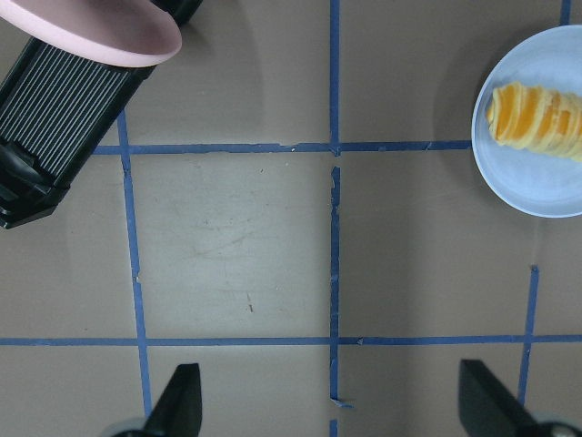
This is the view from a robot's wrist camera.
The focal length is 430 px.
> If you measured from the camera, how much farther would point [45, 342] be than point [252, 75] (cm)?
8.3 centimeters.
> How far is the bread at pixel [541, 118] from me, looking through this camera (cm)?
44.9 centimeters.
> Need depth of point [94, 239] from the camera. I need it in cm.
51.3 centimeters.
> the depth at point [422, 226] (cm)?
50.4 centimeters.
